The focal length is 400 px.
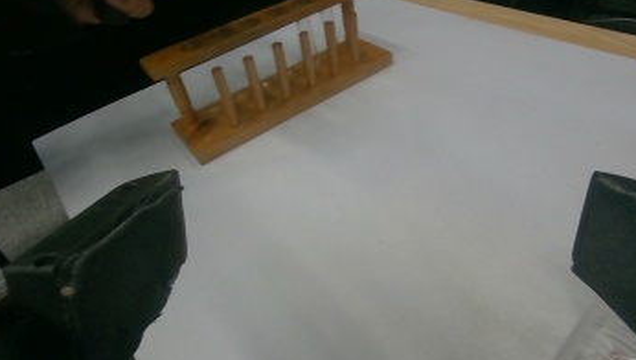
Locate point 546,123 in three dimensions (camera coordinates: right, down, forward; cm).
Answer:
(19.8, -4.9, 33.4)

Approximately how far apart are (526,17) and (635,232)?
560 millimetres

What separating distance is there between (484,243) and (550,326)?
0.062m

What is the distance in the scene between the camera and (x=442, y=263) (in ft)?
0.839

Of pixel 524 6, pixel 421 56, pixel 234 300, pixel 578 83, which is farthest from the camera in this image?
pixel 524 6

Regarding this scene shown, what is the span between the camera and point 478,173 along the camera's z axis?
1.006 feet

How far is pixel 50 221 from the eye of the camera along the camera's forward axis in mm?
1304

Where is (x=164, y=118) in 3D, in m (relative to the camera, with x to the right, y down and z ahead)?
(-0.165, -0.067, 0.436)

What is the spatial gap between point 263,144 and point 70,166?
0.192 meters

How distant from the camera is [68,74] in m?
1.024

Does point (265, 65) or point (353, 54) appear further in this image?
point (265, 65)

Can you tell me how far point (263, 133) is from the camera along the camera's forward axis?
38.8 centimetres

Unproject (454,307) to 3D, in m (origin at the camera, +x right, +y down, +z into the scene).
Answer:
(0.081, 0.075, 0.234)

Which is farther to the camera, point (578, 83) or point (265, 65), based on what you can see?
point (265, 65)

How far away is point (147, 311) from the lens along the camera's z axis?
7.5cm

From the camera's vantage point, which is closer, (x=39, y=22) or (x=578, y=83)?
(x=39, y=22)

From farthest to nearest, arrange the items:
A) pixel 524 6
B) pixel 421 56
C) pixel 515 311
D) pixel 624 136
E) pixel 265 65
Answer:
pixel 524 6
pixel 265 65
pixel 421 56
pixel 624 136
pixel 515 311

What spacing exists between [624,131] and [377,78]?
9.12 inches

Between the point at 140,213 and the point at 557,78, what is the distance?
16.69 inches

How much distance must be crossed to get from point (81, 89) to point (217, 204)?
936 mm

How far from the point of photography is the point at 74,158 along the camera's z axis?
1.330ft

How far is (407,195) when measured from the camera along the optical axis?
302 mm

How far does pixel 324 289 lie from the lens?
0.842 ft
